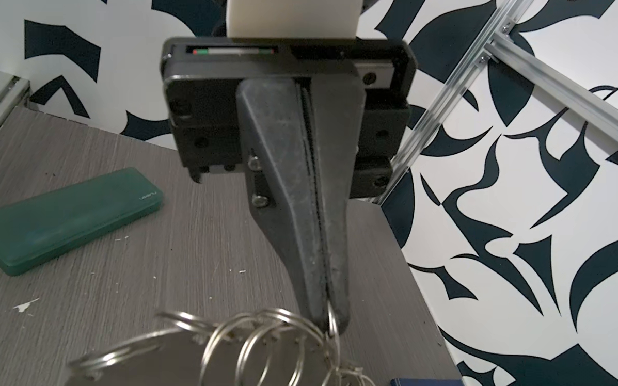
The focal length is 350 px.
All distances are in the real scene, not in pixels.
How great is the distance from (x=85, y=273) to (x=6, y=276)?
0.227 feet

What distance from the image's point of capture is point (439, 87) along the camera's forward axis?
0.765m

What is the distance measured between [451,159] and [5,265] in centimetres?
73.2

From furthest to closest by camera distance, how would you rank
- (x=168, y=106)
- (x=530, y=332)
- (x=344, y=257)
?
(x=530, y=332)
(x=168, y=106)
(x=344, y=257)

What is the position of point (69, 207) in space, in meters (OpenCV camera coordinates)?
(-0.290, 0.018, 0.434)

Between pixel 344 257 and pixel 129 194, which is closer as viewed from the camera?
pixel 344 257

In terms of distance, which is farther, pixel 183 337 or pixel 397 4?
pixel 397 4

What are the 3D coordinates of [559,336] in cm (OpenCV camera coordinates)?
(36.9, 19.8, 48.3)

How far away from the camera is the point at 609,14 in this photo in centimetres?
52.8

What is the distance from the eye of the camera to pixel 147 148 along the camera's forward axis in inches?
24.20

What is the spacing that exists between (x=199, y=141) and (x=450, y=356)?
1.963ft

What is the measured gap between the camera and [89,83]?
0.622 metres

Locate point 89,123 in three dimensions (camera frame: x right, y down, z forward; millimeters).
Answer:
(-399, -117, 660)

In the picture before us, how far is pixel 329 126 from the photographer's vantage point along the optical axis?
0.121 meters

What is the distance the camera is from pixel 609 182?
1.559 ft

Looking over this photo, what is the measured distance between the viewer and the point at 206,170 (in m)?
0.167

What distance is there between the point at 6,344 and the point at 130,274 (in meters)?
0.129

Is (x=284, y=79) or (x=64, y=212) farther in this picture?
(x=64, y=212)

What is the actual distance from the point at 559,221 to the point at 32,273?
2.302 feet

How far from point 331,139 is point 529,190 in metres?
0.583

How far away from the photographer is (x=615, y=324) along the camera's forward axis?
1.417ft

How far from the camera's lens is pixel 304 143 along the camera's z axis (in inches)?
4.66

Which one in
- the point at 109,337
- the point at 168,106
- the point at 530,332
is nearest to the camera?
the point at 168,106
